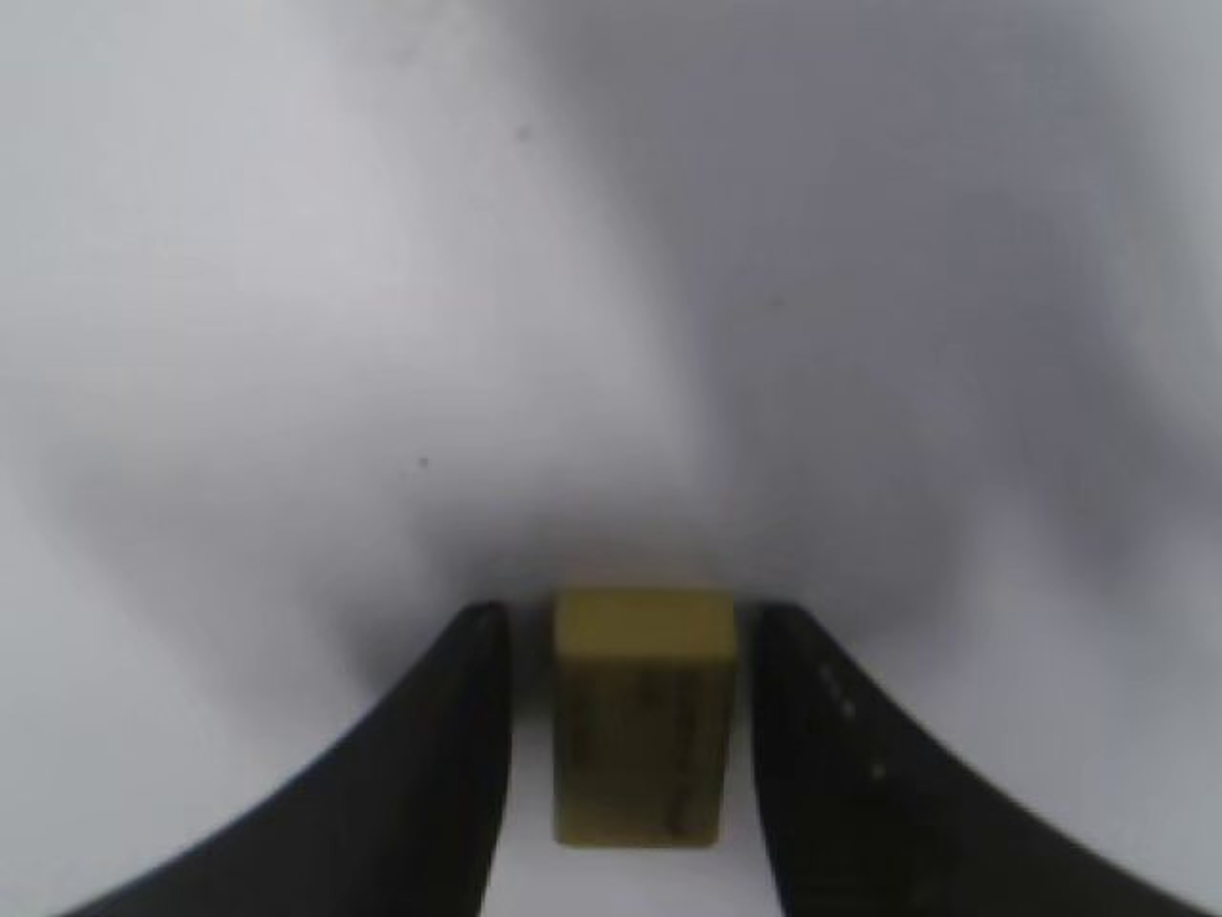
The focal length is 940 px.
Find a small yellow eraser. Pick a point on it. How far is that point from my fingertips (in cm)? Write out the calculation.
Where the fingertips would meet: pixel (628, 672), depth ≈ 12.0 cm
Small yellow eraser: pixel (644, 717), depth ≈ 11.2 cm
Forward = object depth − fingertip depth = 11.2 − 12.0 = -0.8 cm
Right of the fingertips ≈ 0.2 cm
Down from the fingertips ≈ 0.3 cm
Distance = √(forward² + right² + down²) = √((-0.8)² + 0.2² + 0.3²) = 0.9 cm
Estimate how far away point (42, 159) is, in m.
0.091
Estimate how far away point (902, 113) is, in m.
0.091
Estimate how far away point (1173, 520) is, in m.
0.113
